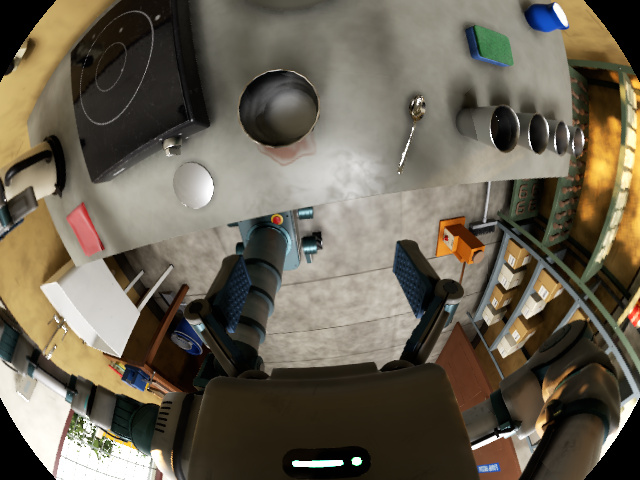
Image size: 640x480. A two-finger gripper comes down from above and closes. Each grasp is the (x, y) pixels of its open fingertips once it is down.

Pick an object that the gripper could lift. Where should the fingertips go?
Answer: [[480, 100], [480, 149]]

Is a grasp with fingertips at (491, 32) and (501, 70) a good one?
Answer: Yes

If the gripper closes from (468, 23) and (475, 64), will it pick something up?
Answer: Yes

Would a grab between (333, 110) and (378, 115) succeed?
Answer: No

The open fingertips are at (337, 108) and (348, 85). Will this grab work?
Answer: No

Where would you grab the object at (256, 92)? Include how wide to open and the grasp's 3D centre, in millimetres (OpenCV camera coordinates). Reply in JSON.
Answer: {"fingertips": [[246, 138], [324, 128]], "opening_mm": 90, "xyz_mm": [-40, -121, 218]}

